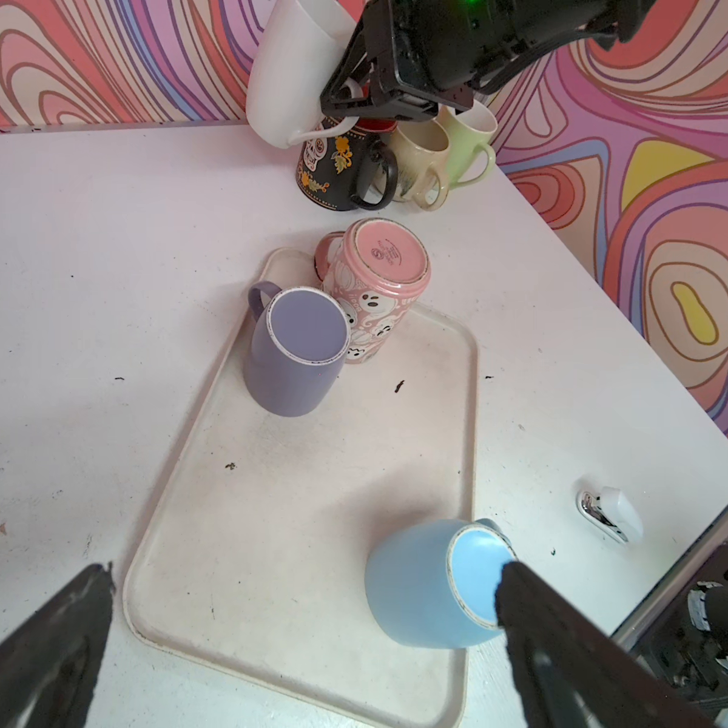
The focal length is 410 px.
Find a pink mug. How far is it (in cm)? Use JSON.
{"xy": [372, 264], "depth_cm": 35.2}
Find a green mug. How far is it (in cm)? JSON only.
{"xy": [469, 127], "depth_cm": 55.1}
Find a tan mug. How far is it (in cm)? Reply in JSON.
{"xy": [417, 173], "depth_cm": 54.0}
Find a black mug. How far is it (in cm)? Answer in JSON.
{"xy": [340, 162], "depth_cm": 49.7}
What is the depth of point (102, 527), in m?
0.308
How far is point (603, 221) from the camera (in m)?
0.670
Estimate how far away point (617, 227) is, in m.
0.655
